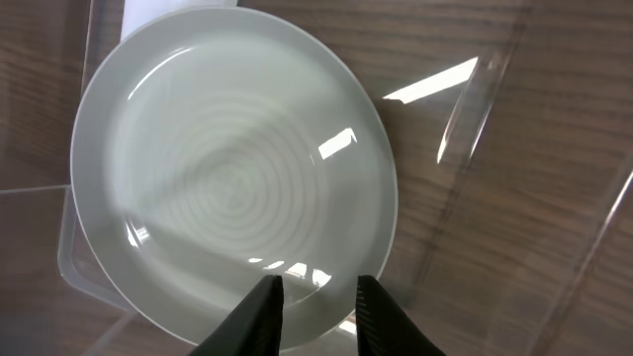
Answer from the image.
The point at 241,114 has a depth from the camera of 6.7in.
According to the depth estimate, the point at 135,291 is 7.3in from the camera.
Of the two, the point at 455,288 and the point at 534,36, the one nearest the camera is the point at 534,36.
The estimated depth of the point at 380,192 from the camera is 6.5in.
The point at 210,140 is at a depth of 7.0in.
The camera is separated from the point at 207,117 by 6.9in.
